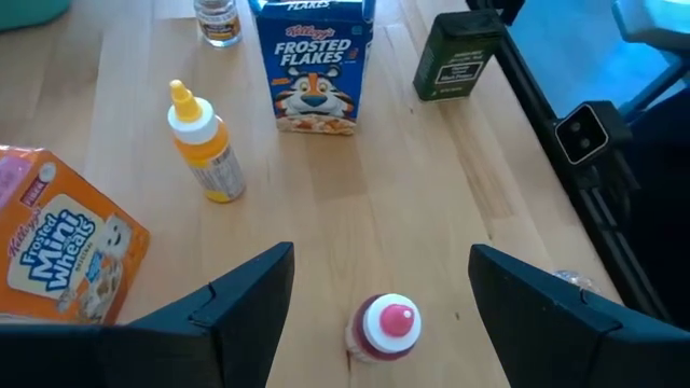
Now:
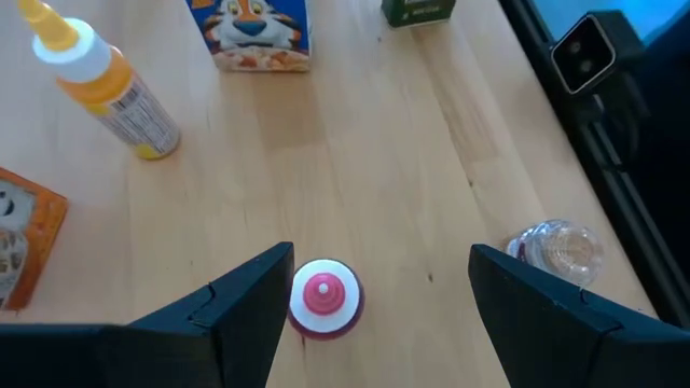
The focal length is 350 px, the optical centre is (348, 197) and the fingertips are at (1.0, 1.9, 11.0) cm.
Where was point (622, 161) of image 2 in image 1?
[617, 223]
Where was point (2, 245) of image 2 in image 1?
[109, 270]
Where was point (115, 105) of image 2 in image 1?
[214, 161]
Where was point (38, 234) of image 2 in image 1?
[129, 262]
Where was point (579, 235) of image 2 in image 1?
[585, 284]
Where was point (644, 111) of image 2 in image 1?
[634, 183]
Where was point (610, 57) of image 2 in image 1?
[604, 138]
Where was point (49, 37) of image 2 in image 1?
[182, 112]
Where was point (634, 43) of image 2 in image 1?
[623, 128]
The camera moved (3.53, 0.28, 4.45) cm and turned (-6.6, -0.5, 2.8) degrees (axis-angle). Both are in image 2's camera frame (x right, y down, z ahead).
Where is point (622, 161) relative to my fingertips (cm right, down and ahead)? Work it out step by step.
Same point in image 1: (617, 223)
Lens distortion: small
Without the rotation = (617, 223) rotated by (6.6, 0.5, -2.8) degrees = (622, 169)
Disparity in y = 169 - 161 = 8 px, too small to triangulate
Depth ≈ 26.6 cm
Right of the camera ≈ 21.1 cm
Down from the camera ≈ -2.8 cm
From the fingertips = (right, down, depth) - fingertips = (21.1, -2.8, 26.6) - (1.0, 1.9, 11.0) = (20.1, -4.7, 15.6) cm
Between the fingers? no
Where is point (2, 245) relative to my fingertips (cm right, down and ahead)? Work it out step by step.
Same point in image 1: (109, 270)
Lens distortion: small
Without the rotation = (109, 270) rotated by (6.6, 0.5, -2.8) degrees = (121, 240)
Disparity in x = 121 - 2 = 119 px
Pixels from centre = 121 - 348 = -227 px
Depth = (focal length × move right - pixels from centre × move ahead) / disparity = (350 × 3.53 - (-227) × 4.45) / 119 = (1235.5 - (-1010.15)) / 119 = 2245.65 / 119 = 18.9 cm
Right of the camera ≈ -18.9 cm
Down from the camera ≈ 2.6 cm
From the fingertips = (right, down, depth) - fingertips = (-18.9, 2.6, 18.9) - (1.0, 1.9, 11.0) = (-19.9, 0.7, 7.9) cm
Between the fingers? no
